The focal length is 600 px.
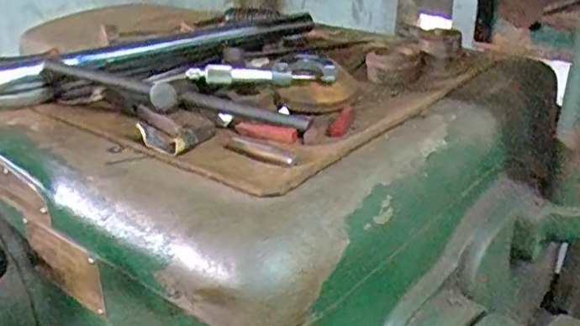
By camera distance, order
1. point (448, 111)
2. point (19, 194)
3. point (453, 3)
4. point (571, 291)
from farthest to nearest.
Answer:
point (453, 3) → point (571, 291) → point (448, 111) → point (19, 194)

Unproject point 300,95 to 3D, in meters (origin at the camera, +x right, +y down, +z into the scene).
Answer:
(0.010, -0.063, 0.552)

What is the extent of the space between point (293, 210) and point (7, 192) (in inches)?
9.95

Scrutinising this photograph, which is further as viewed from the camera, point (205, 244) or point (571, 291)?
point (571, 291)

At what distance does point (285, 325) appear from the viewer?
13.86 inches

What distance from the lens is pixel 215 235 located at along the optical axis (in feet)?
1.209

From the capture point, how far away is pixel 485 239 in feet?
1.665

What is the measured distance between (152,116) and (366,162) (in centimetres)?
18.6

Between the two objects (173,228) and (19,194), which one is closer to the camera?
(173,228)

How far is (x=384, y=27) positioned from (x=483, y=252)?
5.315ft

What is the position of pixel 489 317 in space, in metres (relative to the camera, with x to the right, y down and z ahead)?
(0.153, 0.118, 0.459)

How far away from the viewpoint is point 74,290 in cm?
47.1

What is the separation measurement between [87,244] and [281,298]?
0.167 meters

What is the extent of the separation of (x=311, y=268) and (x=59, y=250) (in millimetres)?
224

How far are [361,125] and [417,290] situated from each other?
0.144 m

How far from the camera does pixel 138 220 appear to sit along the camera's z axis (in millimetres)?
394

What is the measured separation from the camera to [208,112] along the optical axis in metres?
0.522

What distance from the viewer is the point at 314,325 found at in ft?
1.212

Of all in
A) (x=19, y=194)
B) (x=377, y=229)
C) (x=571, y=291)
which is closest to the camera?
(x=377, y=229)

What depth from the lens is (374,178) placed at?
0.426m

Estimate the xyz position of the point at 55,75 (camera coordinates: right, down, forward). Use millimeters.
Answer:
(-211, -79, 536)

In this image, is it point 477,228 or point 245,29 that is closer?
point 477,228

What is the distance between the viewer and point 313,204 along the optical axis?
1.301 ft
